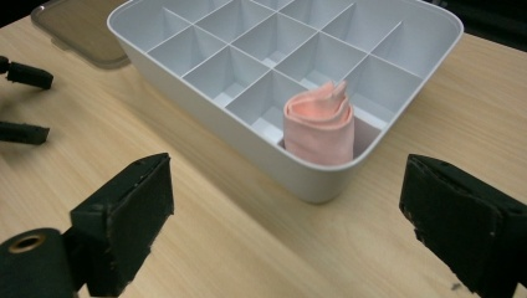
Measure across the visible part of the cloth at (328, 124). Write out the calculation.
True span ≈ 5.2 cm
Endpoints: (284, 124), (353, 124)
Span in pixels = 353 - 284 = 69 px
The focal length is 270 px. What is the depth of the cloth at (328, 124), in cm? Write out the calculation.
Depth = focal length · true span / span in pixels = 270 · 5.2 / 69 = 20.3 cm
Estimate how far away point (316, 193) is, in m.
0.217
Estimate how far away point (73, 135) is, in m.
0.303
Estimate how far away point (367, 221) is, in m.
0.237
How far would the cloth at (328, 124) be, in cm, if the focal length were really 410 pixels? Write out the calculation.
Depth = focal length · true span / span in pixels = 410 · 5.2 / 69 = 30.9 cm
